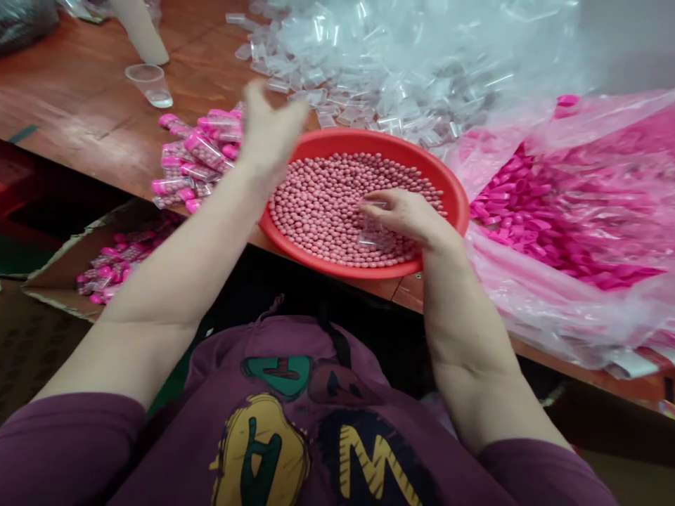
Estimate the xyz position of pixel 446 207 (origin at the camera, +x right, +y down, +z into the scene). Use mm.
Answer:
(171, -98, 389)

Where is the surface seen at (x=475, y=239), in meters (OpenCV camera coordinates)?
(0.250, -0.035, 0.462)

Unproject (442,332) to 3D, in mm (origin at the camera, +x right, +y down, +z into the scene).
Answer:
(122, 126, 295)

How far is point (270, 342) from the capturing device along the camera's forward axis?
1.109ft

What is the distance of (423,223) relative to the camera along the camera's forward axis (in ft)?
0.964

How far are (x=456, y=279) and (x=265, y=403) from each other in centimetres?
25.4

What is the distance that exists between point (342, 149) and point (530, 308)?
46.4cm

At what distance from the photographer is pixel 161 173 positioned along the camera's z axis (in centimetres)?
38.5

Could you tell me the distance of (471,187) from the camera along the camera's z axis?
0.461m

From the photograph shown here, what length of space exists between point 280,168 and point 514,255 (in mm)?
459

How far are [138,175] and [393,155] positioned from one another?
1.598 ft

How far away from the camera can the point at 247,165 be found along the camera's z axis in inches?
7.19

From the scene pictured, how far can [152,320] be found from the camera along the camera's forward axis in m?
0.167

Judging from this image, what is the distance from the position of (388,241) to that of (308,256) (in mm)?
154

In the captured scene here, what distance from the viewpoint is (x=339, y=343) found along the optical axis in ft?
1.196

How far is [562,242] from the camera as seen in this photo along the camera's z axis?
0.532 m

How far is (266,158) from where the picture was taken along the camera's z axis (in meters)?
0.186
